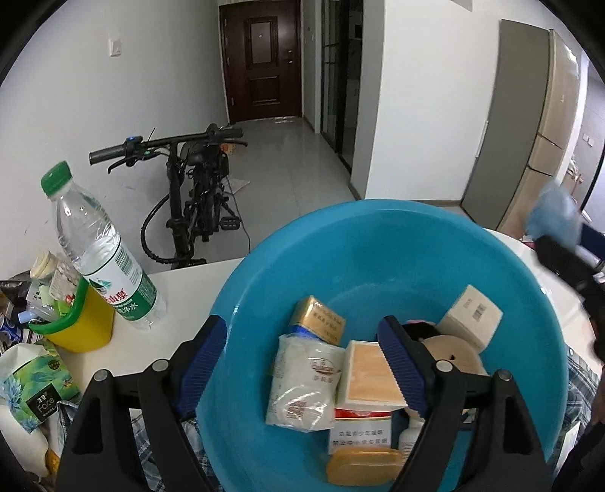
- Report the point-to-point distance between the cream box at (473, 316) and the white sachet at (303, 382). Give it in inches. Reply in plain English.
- The distance of the cream box at (473, 316) from the white sachet at (303, 382) is about 6.9 inches.
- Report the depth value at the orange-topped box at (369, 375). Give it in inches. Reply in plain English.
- As far as I can tell, the orange-topped box at (369, 375) is 5.7 inches from the camera.
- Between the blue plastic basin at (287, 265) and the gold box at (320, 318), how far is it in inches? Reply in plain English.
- The vector from the gold box at (320, 318) to the blue plastic basin at (287, 265) has a length of 2.3 inches.
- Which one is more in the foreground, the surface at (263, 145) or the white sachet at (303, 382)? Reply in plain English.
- Between the surface at (263, 145) and the white sachet at (303, 382), the one more in the foreground is the white sachet at (303, 382).
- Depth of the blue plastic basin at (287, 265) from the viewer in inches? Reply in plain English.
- The range from the camera to the blue plastic basin at (287, 265) is 8.0 inches.
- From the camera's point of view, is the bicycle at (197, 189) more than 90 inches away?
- No
